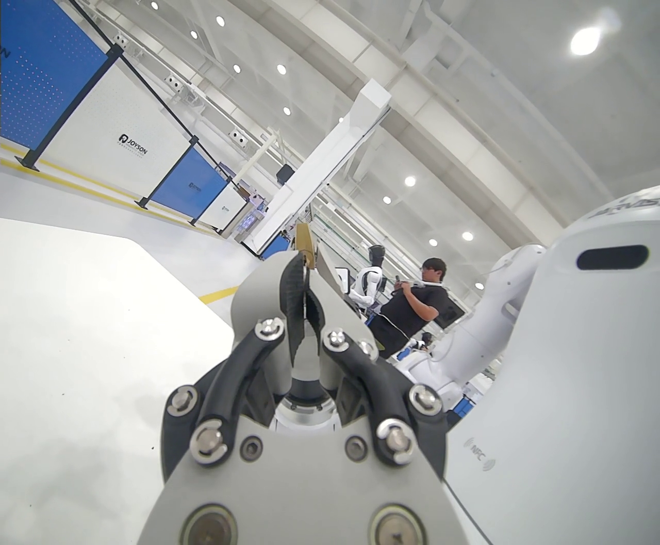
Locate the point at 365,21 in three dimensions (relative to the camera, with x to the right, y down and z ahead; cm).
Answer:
(75.7, -362.8, 329.2)

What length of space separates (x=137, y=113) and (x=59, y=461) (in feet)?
9.894

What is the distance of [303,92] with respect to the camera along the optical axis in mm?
4911

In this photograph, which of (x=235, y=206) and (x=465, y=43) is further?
(x=235, y=206)

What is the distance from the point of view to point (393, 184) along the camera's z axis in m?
5.483

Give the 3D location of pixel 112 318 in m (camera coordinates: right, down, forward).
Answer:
(-0.327, 0.070, 0.388)

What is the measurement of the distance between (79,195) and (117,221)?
33.9 cm

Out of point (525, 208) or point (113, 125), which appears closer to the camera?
point (113, 125)

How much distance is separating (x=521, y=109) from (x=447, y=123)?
957 millimetres

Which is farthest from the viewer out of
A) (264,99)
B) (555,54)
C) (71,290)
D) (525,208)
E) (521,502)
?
(264,99)

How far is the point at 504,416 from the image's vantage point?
0.221m

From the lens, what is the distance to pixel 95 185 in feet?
7.846

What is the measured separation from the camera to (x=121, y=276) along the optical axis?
1.632ft

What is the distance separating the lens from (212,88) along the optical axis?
587.8 cm

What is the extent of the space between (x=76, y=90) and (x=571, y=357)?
2860mm

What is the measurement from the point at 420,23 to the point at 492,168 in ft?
7.090

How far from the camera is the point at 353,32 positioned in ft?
11.403

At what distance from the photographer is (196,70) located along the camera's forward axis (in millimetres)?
5767

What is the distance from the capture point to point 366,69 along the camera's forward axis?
3543 millimetres

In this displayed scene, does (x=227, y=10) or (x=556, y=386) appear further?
(x=227, y=10)

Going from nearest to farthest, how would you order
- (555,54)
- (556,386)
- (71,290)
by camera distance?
(556,386) → (71,290) → (555,54)

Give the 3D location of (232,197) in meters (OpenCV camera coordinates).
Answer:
(-1.634, -1.592, 5.009)

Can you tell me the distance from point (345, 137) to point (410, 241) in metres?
3.471
